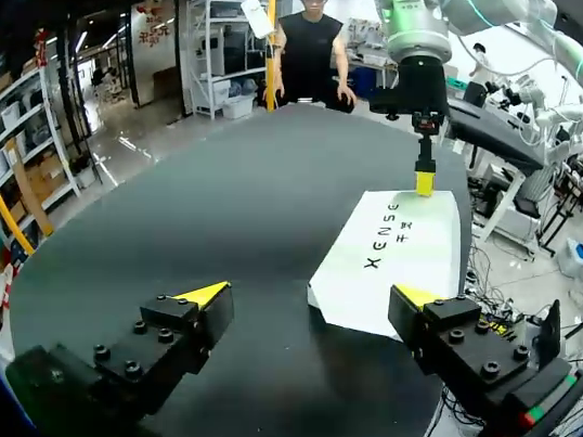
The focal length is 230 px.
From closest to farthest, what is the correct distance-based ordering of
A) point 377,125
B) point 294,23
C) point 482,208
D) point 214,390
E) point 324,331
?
point 214,390 < point 324,331 < point 377,125 < point 294,23 < point 482,208

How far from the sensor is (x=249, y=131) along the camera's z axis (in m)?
0.611

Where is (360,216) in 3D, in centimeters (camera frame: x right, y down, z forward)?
(9.2, -0.3, 29.9)

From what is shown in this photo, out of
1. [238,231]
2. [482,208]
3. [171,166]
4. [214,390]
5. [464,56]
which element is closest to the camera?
[214,390]

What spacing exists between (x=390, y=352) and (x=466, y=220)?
31.7 cm

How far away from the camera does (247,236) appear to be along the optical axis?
329 millimetres

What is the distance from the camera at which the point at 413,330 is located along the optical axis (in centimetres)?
7.8

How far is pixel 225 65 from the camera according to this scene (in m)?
2.561

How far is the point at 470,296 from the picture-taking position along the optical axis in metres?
0.967

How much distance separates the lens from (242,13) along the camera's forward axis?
2176mm

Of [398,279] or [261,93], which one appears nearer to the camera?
[398,279]

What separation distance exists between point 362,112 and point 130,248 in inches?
146.28

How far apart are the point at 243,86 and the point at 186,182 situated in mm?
3108

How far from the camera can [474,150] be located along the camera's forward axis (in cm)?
101.8

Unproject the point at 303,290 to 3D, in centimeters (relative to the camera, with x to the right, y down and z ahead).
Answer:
(1.4, 8.7, 26.8)

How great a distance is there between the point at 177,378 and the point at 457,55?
16.750ft

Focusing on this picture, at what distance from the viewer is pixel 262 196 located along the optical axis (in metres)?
0.395

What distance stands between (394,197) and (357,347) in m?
0.206

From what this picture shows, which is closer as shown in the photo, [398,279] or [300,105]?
[398,279]

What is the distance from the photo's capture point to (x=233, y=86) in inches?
109.63

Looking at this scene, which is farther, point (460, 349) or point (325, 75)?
point (325, 75)

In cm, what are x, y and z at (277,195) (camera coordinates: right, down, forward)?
(-2.4, -4.0, 39.8)

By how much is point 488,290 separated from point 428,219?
1373 mm
